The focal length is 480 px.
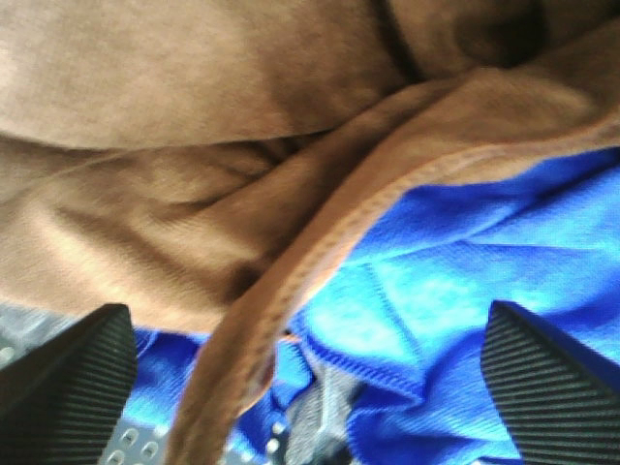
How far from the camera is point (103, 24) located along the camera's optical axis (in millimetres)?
99

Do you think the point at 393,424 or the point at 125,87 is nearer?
the point at 125,87

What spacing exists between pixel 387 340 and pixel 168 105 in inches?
4.55

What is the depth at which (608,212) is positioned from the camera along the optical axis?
0.133 m

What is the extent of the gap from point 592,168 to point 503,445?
0.101m

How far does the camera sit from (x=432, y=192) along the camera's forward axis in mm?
147

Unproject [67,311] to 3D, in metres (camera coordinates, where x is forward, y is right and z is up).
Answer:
(0.163, -0.081, -0.034)

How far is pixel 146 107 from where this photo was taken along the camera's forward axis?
108mm

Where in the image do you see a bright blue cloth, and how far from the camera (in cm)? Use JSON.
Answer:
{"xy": [465, 253], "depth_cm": 15.1}

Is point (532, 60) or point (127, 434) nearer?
point (532, 60)

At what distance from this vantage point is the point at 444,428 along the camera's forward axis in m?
0.171

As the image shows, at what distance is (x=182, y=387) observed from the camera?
212 mm

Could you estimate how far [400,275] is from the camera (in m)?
0.160

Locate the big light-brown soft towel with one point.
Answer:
(194,144)

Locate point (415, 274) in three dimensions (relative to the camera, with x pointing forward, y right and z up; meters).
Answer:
(0.158, 0.035, -0.021)

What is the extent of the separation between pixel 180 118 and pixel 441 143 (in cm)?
5.9

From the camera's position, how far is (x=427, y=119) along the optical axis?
0.111 meters

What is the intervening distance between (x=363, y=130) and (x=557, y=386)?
0.076 metres

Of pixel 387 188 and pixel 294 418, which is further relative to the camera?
pixel 294 418
